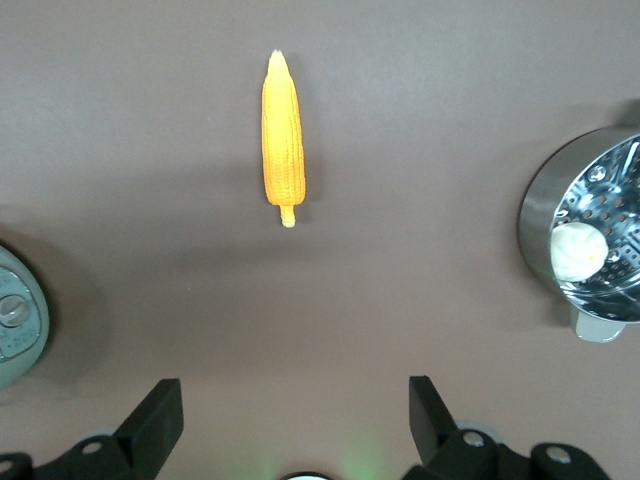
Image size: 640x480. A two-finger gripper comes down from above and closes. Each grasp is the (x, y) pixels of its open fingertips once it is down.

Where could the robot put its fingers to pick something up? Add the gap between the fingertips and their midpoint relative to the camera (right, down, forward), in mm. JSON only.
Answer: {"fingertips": [[255, 145], [311, 143]], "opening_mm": 70, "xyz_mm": [-48, -122, 485]}

